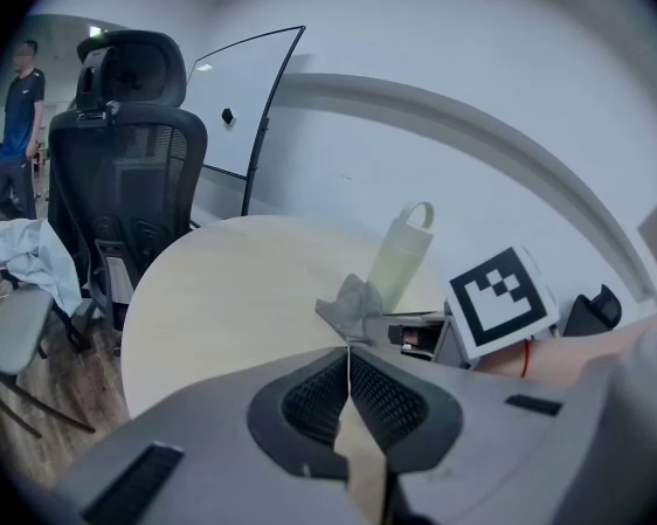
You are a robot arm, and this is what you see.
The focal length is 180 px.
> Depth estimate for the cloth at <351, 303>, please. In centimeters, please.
approx. 24.0 cm
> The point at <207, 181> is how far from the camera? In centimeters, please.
approx. 138.5 cm
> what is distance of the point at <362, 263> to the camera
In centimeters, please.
approx. 50.9 cm
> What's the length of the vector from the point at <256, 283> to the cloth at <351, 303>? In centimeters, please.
approx. 16.5 cm
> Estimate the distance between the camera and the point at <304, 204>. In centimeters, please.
approx. 104.7 cm
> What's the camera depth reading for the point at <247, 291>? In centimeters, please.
approx. 26.9 cm
